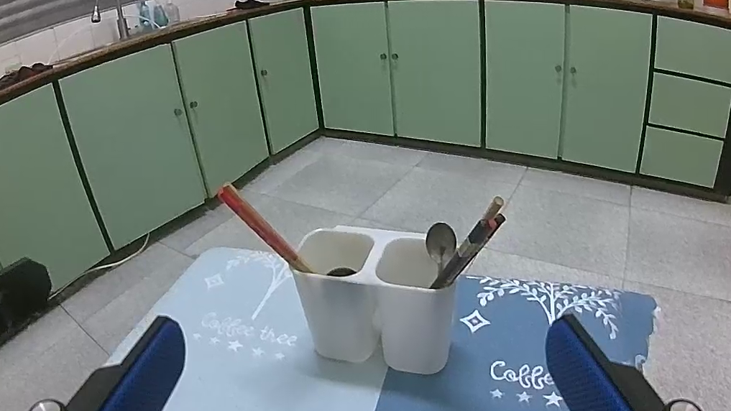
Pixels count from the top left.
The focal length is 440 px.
The real width of the white two-part utensil holder at (390,307) is roughly 14.3 cm.
Between the wooden stick at (226,194) and the metal spoon at (442,239), the one that comes first in depth is the wooden stick.
